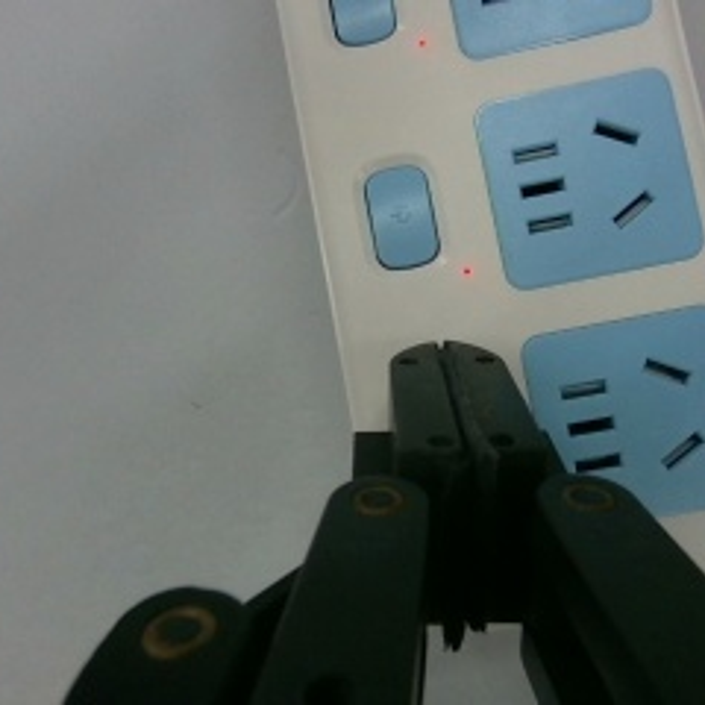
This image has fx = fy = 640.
(1) With x counting up from the image's left edge, would assigning the power strip's x to the blue switch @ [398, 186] by mistake give an x that is too large or too small?
Solution: too large
(2) To crop the blue switch out of this picture while leaving the power strip in, which edge, left or right, should the crop come from?
Solution: left
